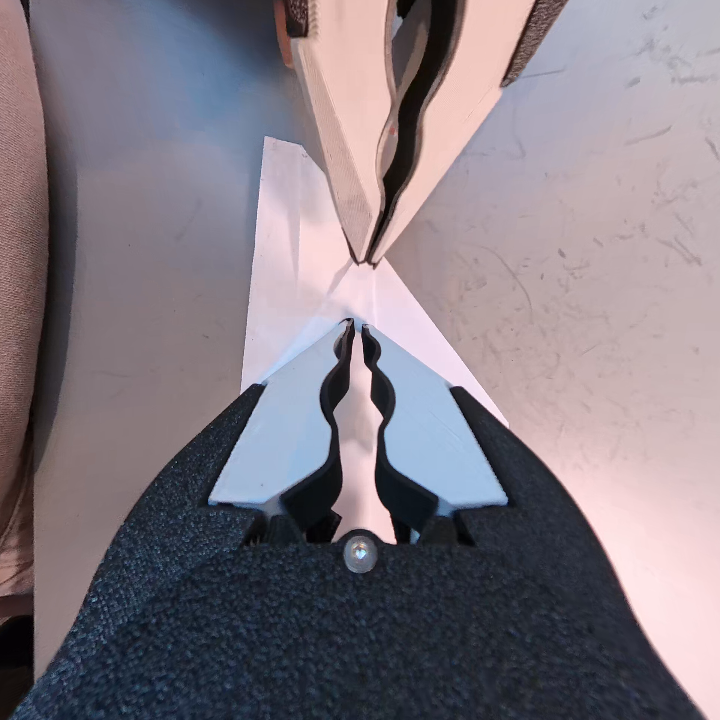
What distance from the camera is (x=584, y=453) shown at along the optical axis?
166 mm

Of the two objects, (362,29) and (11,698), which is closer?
(362,29)

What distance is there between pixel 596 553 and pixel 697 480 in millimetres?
190

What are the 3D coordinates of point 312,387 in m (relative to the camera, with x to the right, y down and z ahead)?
(-0.015, 0.009, 0.096)

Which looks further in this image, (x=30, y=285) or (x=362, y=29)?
(x=30, y=285)

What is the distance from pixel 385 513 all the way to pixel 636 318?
0.569ft

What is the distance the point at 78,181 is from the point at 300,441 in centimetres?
17.2

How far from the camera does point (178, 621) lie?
44 millimetres

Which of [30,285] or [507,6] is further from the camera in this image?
[30,285]

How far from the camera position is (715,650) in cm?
17.4

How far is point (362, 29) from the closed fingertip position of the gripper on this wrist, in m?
0.10

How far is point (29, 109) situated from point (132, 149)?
37 millimetres

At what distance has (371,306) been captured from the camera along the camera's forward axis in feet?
0.51

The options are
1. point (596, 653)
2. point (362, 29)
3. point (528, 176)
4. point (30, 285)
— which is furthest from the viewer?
point (528, 176)

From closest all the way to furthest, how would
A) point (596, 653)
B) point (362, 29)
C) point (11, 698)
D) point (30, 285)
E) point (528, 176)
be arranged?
1. point (596, 653)
2. point (362, 29)
3. point (30, 285)
4. point (528, 176)
5. point (11, 698)

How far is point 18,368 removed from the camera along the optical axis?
130 mm

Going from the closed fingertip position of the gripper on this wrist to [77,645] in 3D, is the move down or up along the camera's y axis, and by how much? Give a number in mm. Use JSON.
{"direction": "down", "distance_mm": 57}

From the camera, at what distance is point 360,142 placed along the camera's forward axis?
0.284ft

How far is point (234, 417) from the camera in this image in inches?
3.31

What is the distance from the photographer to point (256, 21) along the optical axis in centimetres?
14.7

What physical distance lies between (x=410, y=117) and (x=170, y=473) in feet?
0.38

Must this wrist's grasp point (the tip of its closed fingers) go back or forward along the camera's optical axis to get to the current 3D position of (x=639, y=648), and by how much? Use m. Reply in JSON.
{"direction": "back", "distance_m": 0.108}

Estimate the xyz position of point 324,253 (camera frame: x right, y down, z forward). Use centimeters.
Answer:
(-1.8, -5.4, 15.3)

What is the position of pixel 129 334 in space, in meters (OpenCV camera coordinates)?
(-0.112, -0.012, 0.147)

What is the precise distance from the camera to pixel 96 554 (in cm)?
14.8

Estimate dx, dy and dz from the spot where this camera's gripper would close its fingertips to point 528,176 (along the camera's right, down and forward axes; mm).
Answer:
(89, -82, 7)

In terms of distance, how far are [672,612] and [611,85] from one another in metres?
0.29
